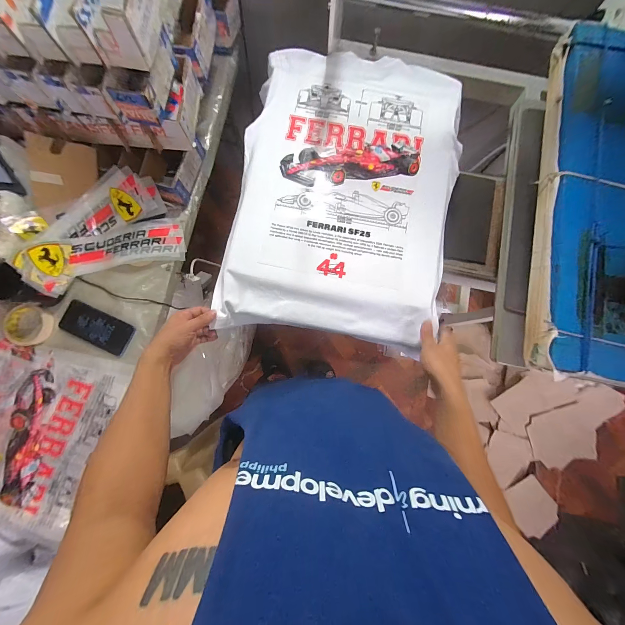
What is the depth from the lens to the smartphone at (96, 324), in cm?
64.0
